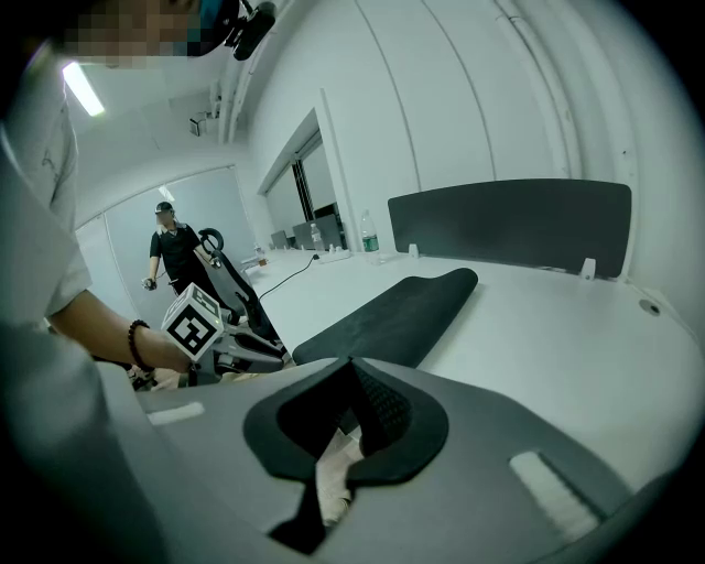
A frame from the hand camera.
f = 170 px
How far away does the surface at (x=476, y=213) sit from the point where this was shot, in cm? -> 41.7
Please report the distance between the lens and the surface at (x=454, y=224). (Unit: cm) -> 48.6
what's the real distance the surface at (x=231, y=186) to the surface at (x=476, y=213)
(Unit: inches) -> 123.2
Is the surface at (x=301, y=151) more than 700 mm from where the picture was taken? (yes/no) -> yes
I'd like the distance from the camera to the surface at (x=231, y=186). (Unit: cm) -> 211.7
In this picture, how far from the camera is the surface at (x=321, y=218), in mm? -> 1085
